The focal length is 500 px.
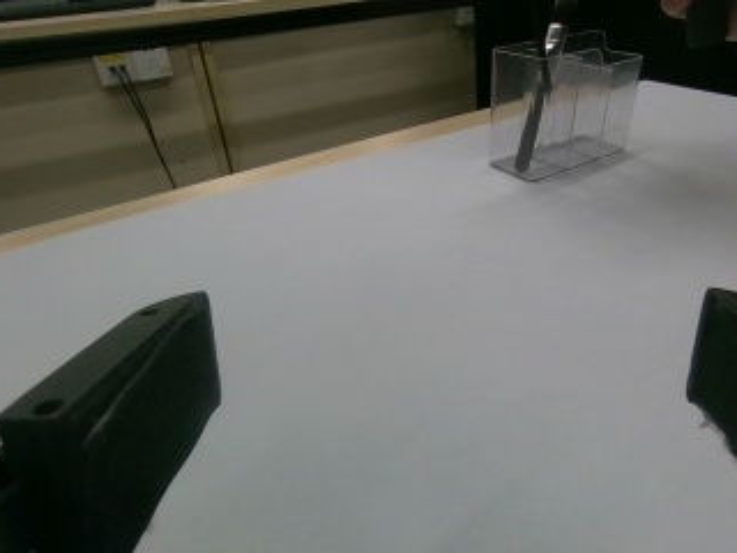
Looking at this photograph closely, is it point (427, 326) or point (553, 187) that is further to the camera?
point (553, 187)

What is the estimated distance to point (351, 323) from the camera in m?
0.282

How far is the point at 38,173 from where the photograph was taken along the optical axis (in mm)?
1286

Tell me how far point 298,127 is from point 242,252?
4.271 ft

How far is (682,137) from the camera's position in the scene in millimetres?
472

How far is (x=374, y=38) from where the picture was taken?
1.548 meters

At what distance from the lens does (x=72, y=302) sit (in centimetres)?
32.6

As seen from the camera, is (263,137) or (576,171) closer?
(576,171)

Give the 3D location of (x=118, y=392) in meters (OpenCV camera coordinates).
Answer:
(-0.033, 0.016, 0.069)

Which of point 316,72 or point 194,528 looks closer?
point 194,528

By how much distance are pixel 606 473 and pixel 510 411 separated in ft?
0.152

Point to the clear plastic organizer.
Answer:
(588, 109)

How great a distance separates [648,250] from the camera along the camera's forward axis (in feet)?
1.036

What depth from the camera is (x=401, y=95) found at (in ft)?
5.520

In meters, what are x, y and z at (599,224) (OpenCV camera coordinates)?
(0.167, -0.037, 0.349)

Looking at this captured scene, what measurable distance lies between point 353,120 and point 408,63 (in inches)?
10.42

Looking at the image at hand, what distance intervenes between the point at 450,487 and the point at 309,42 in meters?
1.503

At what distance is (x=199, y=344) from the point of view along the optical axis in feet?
0.291
